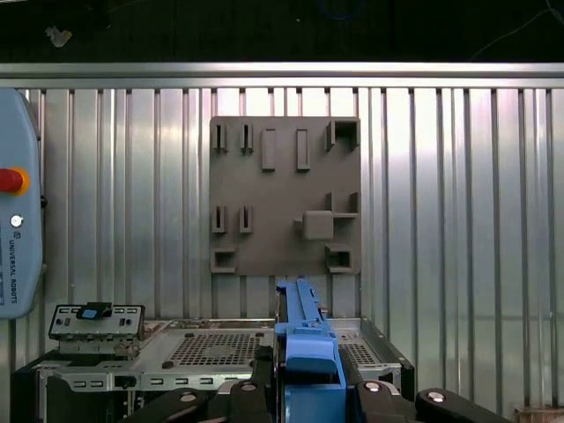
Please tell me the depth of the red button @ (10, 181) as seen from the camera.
41.7 centimetres
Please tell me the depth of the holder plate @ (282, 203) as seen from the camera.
47.4 centimetres
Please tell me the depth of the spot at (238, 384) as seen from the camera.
11.1 centimetres
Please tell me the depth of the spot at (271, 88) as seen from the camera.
48.8 centimetres
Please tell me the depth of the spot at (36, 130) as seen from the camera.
45.4 centimetres
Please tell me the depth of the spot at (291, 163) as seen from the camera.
47.3 centimetres
